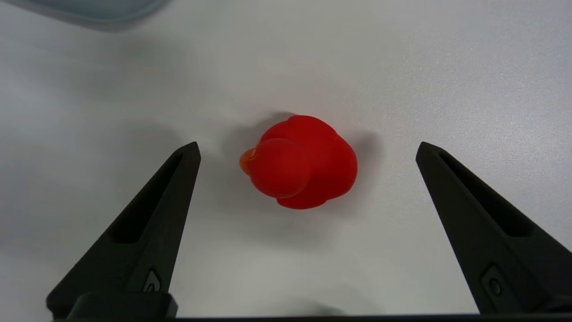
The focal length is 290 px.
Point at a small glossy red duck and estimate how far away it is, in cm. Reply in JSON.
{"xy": [303, 163], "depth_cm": 12.3}
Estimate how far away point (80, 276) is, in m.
0.064
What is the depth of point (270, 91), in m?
0.155
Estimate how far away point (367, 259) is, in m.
0.166
